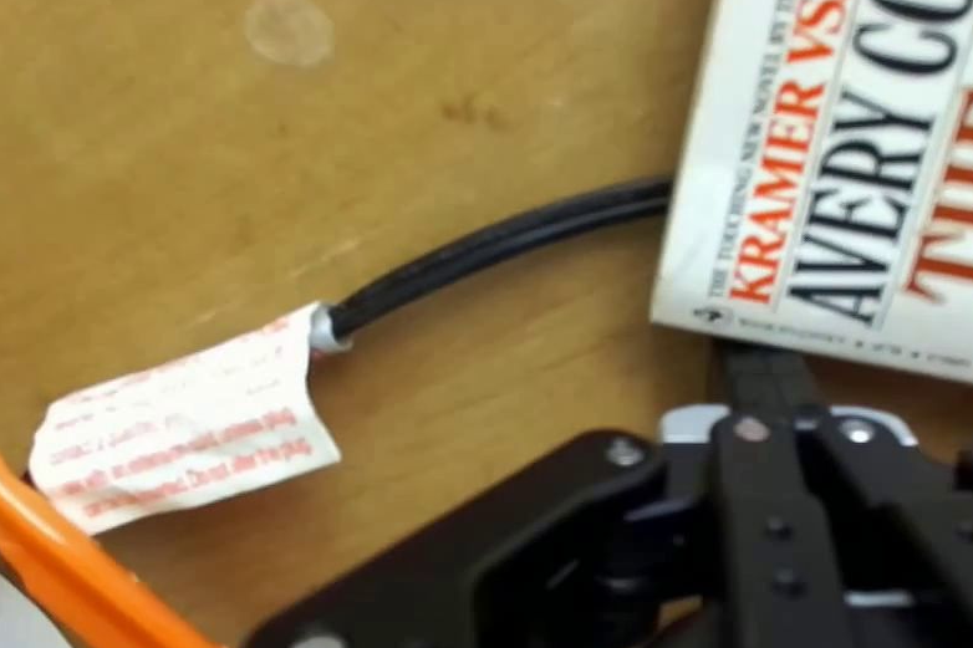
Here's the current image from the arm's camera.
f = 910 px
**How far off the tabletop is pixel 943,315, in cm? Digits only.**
2.4

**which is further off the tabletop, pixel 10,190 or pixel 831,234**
pixel 831,234

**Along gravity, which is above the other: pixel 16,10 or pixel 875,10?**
pixel 875,10

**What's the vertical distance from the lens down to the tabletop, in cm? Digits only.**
17.1

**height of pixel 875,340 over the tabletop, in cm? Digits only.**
2.3

